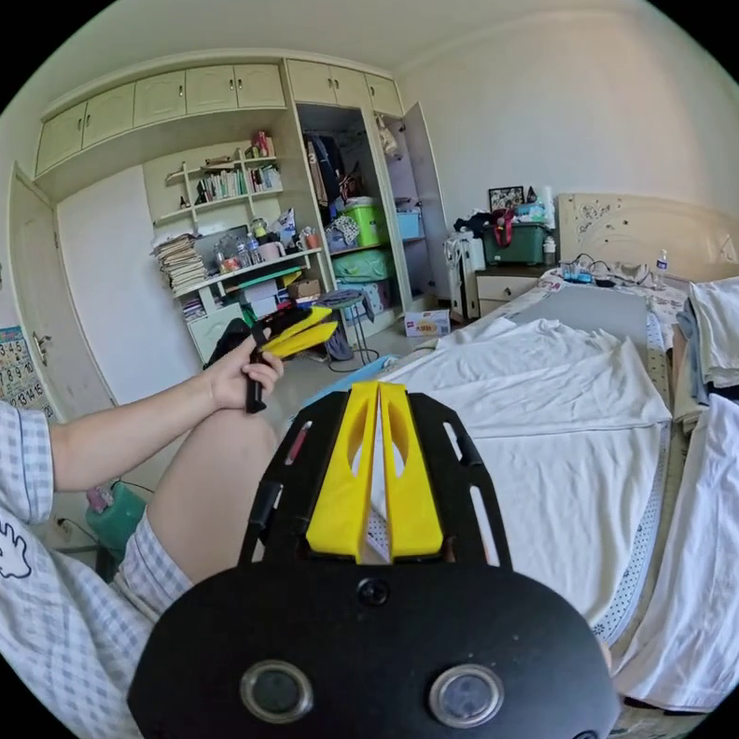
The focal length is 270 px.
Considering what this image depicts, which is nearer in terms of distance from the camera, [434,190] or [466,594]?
[466,594]

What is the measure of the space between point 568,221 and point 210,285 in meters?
3.041

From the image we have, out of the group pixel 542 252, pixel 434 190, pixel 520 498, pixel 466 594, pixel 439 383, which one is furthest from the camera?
pixel 434 190

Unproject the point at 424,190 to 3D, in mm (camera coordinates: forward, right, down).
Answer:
(2684, 604, -2086)

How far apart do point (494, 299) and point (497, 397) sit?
185.6cm

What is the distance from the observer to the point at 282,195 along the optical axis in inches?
94.57

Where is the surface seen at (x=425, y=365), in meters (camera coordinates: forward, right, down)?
(0.677, 0.145, -0.013)

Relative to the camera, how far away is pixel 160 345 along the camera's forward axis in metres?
2.091

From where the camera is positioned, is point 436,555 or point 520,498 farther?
point 520,498

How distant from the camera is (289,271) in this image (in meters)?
2.237

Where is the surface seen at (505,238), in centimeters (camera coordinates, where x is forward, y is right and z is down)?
(193.3, 112.4, -113.2)

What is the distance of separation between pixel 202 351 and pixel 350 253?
5.452 feet

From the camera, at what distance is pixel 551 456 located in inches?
12.57

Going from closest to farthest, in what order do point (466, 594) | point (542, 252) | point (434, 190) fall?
point (466, 594) < point (542, 252) < point (434, 190)

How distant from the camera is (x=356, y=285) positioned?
2.685 m

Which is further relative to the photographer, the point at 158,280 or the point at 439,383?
the point at 158,280

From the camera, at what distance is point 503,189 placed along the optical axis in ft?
6.752

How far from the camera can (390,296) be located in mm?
2955

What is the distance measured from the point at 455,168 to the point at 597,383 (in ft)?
9.349

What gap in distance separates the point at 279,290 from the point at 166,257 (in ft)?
3.711

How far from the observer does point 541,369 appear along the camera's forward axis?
53.4cm

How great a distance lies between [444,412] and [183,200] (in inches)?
118.06

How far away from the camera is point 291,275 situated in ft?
8.270
